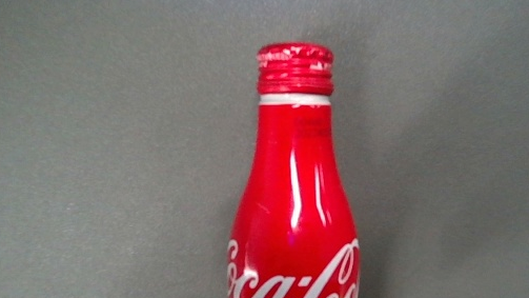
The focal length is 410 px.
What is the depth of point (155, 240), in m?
0.179
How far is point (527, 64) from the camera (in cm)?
17.2
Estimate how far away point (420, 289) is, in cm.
18.5
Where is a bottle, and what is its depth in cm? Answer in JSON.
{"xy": [293, 242], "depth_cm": 11.9}
